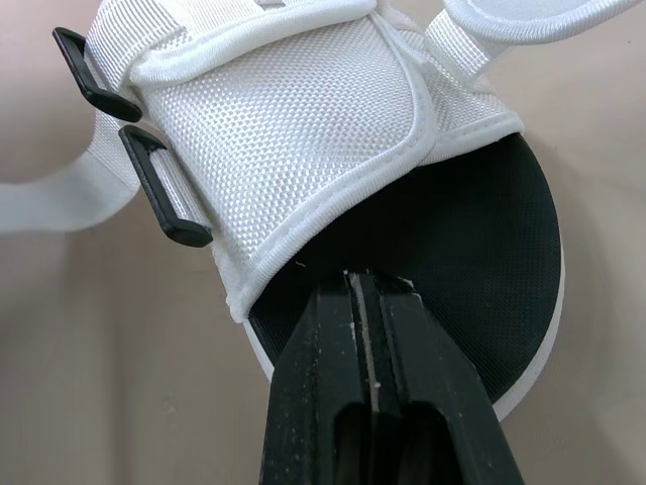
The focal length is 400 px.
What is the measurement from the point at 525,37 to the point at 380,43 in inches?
1.39

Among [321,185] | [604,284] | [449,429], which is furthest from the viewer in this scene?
[604,284]

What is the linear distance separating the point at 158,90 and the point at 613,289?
0.140 meters

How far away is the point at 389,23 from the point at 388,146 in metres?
0.044

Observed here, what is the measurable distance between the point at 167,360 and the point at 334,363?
0.078 metres

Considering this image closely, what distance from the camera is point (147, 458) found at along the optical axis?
110mm

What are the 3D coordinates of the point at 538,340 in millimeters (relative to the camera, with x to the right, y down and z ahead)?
(49, 22, 89)

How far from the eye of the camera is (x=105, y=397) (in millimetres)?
118

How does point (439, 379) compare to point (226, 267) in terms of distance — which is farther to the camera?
point (226, 267)

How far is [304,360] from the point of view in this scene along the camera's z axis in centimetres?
6.3

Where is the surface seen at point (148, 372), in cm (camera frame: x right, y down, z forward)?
(-5.3, 3.9, 11.9)

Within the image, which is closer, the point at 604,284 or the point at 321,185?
the point at 321,185

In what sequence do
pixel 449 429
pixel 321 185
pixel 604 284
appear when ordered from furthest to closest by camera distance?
pixel 604 284 > pixel 321 185 > pixel 449 429

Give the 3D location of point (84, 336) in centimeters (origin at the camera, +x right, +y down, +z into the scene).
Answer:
(-7.6, 3.0, 12.5)

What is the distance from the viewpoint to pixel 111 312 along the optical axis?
12.7 centimetres

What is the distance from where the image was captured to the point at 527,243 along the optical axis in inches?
3.94

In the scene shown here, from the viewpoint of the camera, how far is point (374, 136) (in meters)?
0.088

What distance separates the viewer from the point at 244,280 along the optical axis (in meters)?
0.090

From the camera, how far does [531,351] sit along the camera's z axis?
0.088 meters

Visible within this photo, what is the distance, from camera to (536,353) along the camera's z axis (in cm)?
8.8

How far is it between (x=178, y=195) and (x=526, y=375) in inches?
3.51

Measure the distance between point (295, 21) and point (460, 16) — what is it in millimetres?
40

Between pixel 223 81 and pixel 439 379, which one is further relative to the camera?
pixel 223 81
